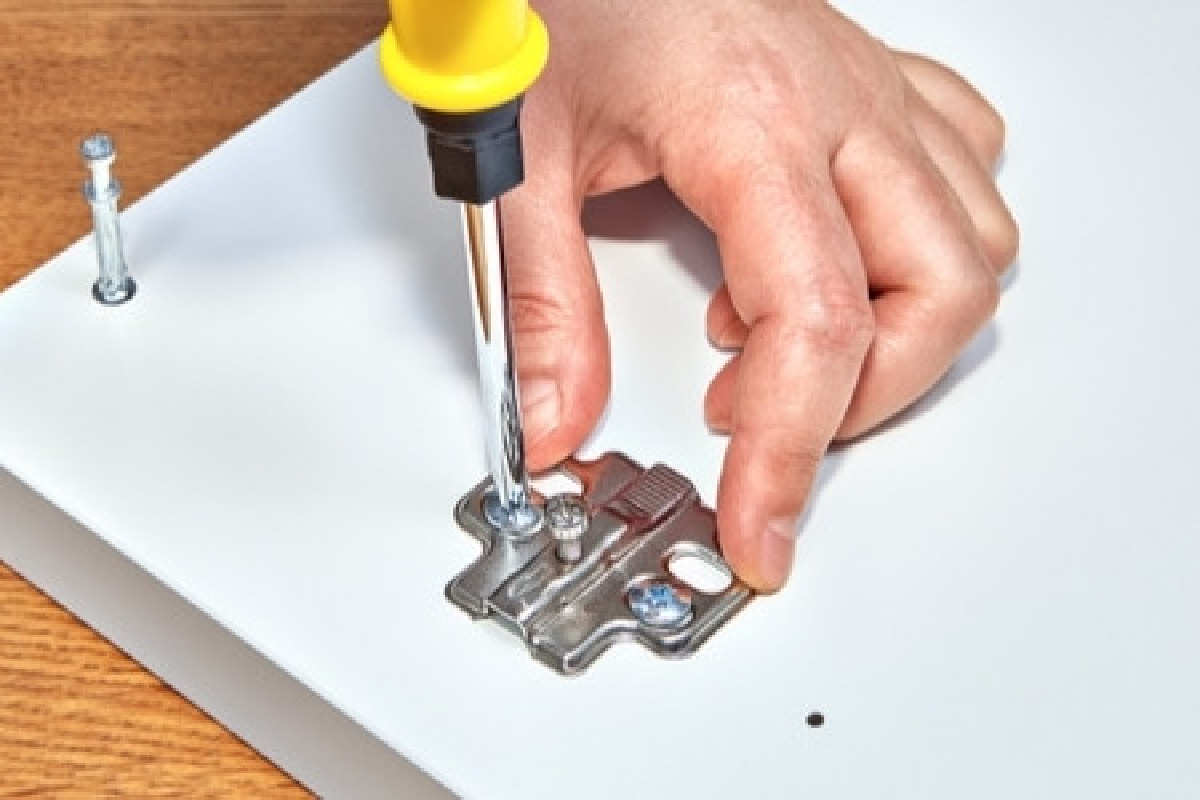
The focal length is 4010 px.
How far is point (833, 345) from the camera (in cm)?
76.6
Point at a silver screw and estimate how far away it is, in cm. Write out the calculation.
Location: (105, 222)
Opposite edges: (94, 134), (113, 305)
Size in the image = sqrt((113 - 94)**2 + (305 - 134)**2) = 172 px
Real size ~ 3.4 cm
Distance = focal length * real size / size in the image = 4010 * 3.4 / 172 = 79.3 cm
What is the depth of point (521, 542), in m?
0.759
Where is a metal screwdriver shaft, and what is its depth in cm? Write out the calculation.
Location: (497, 372)
Opposite edges: (481, 206), (516, 532)
Size in the image = sqrt((516 - 481)**2 + (532 - 206)**2) = 328 px
Real size ~ 6.1 cm
Distance = focal length * real size / size in the image = 4010 * 6.1 / 328 = 74.6 cm
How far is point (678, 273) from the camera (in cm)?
81.8
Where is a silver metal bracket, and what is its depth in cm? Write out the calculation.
Location: (604, 566)
Opposite edges: (446, 588), (724, 564)
Size in the image = sqrt((724 - 446)**2 + (588 - 564)**2) = 279 px
Real size ~ 5.2 cm
Distance = focal length * real size / size in the image = 4010 * 5.2 / 279 = 74.7 cm
